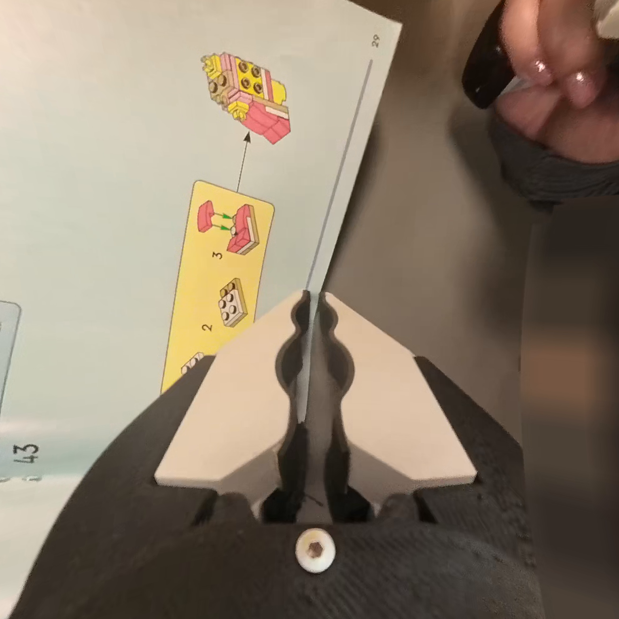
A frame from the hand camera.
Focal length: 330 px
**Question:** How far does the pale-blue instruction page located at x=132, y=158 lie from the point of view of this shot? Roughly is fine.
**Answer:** around 12 cm

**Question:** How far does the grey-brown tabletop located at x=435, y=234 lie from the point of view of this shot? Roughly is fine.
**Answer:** around 19 cm

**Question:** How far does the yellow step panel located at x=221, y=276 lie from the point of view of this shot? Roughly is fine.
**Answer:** around 14 cm

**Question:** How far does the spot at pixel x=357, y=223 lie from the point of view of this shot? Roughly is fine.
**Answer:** around 17 cm

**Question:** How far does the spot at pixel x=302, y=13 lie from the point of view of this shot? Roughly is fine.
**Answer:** around 14 cm

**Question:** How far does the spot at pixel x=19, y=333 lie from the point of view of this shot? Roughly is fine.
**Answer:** around 11 cm

